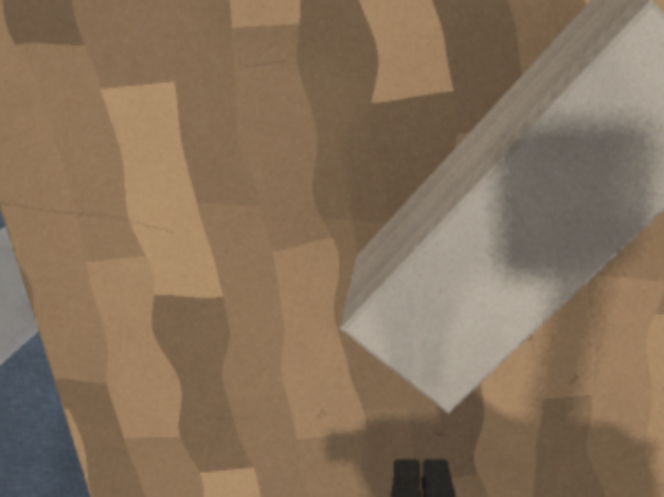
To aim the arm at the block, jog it three centimetres right and seven centimetres up.
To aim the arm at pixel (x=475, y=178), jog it one centimetre right and seven centimetres up.
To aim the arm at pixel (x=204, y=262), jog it seven centimetres left and three centimetres up.
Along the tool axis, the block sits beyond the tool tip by two centimetres.
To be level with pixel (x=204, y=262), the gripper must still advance eight centimetres.
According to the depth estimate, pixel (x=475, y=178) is eighteen centimetres from the camera.
